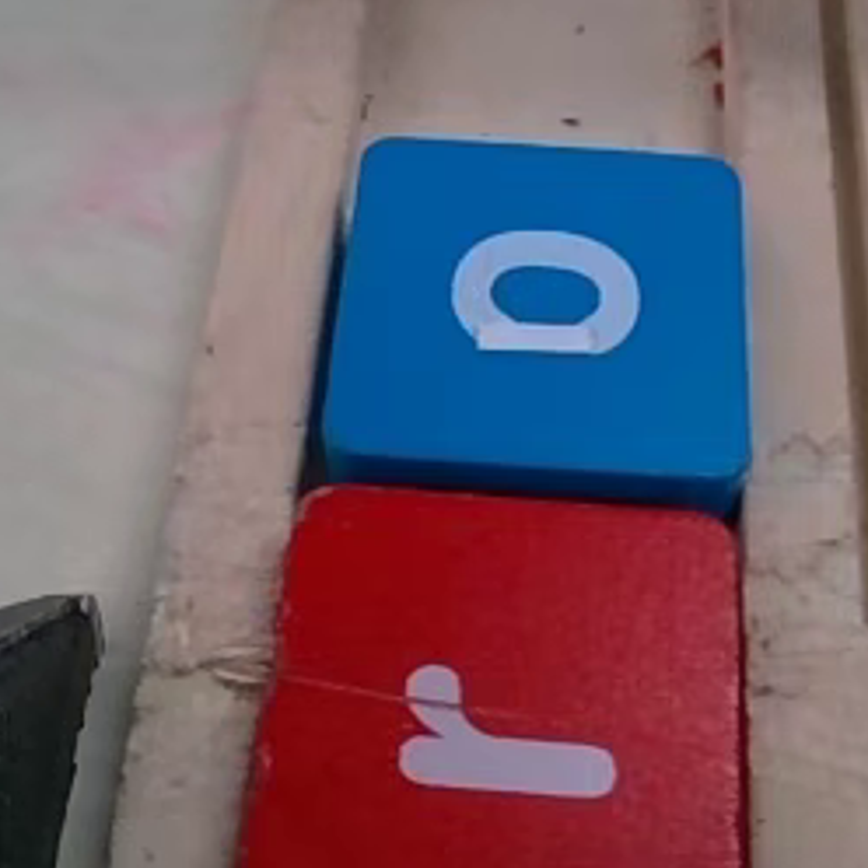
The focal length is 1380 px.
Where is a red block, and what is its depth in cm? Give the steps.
Location: (495, 768)
Edges: (268, 709), (742, 755)
Size in the image = √((742 − 268)² + (755 − 709)²) = 476 px
Physical size ≈ 3.1 cm
Distance = focal length × physical size ÷ size in the image = 1380 × 3.1 ÷ 476 = 9.0 cm
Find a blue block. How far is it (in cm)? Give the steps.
Location: (540, 309)
Edges: (336, 302), (747, 338)
Size in the image = √((747 − 336)² + (338 − 302)²) = 413 px
Physical size ≈ 3.1 cm
Distance = focal length × physical size ÷ size in the image = 1380 × 3.1 ÷ 413 = 10.4 cm
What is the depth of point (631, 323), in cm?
10.3
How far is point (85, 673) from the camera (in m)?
0.097
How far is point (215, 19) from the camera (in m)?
0.125
